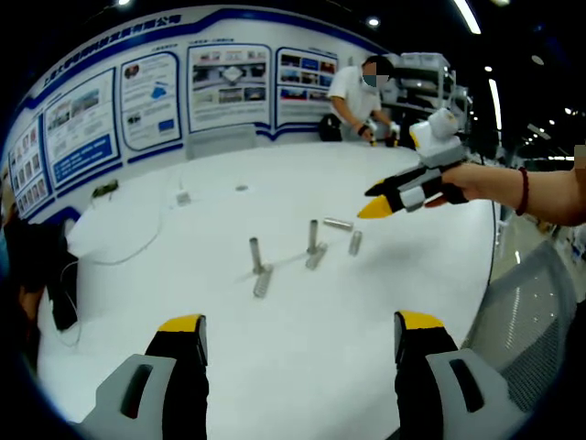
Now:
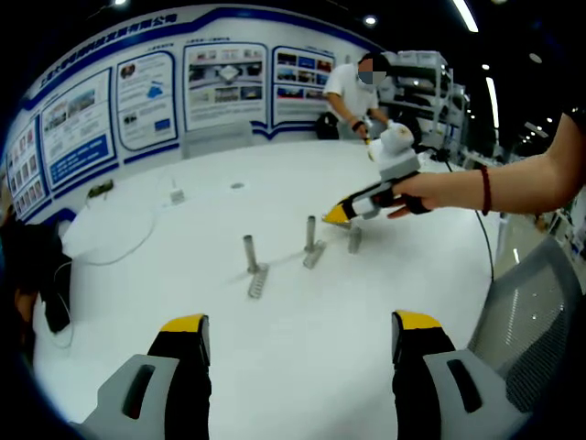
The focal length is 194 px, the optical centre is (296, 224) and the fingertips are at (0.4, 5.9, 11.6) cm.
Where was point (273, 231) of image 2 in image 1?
[277, 233]
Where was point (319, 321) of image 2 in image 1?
[320, 319]
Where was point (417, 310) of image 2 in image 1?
[420, 310]
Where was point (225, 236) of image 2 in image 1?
[230, 238]
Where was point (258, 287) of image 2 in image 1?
[263, 287]
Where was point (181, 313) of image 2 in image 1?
[182, 312]
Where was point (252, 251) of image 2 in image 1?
[257, 253]
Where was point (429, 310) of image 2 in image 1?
[431, 310]
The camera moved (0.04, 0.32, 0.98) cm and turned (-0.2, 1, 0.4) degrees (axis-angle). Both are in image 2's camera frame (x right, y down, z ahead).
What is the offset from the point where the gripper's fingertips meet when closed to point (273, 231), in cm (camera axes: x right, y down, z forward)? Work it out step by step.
In image 1: (277, 233)
Lens distortion: small
Corrected for the turn = (277, 233) rotated by (0.2, -1, -0.4) degrees = (274, 232)
Disparity in x = 274 - 273 = 1 px, too small to triangulate
Estimated depth ≈ 34.3 cm
Right of the camera = (x - centre x) · depth / focal length = (273 - 296) · 34.3 / 194 = -4.1 cm
Down from the camera = (y - centre y) · depth / focal length = (231 - 224) · 34.3 / 194 = 1.2 cm
Offset = (right, down, depth) - fingertips = (-4.1, 1.2, 34.3) - (0.4, 5.9, 11.6) = (-4.5, -4.7, 22.7) cm
Between the fingers? no
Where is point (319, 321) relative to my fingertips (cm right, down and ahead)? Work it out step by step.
In image 1: (320, 319)
Lens distortion: small
Corrected for the turn = (320, 319) rotated by (0.2, -1, -0.4) degrees = (317, 318)
Disparity in y = 318 - 321 = -3 px, too small to triangulate
Estimated depth ≈ 19.7 cm
Right of the camera ≈ 2.5 cm
Down from the camera ≈ 10.8 cm
Offset = (right, down, depth) - fingertips = (2.5, 10.8, 19.7) - (0.4, 5.9, 11.6) = (2.1, 4.9, 8.1) cm
Between the fingers? no
